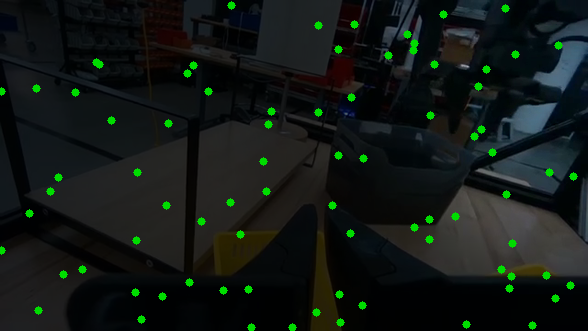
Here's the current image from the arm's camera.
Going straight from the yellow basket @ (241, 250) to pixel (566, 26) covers 0.473 m.
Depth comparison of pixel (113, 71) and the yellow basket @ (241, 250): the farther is pixel (113, 71).
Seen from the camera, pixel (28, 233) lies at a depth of 0.314 m.
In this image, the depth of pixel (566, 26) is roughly 0.367 m.
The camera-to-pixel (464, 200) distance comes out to 0.634 m.
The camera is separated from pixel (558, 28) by 0.366 m.
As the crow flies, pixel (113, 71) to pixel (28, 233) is 3.884 m.
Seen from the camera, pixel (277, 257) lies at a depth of 0.066 m.
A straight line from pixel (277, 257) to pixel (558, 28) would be 0.486 m long.
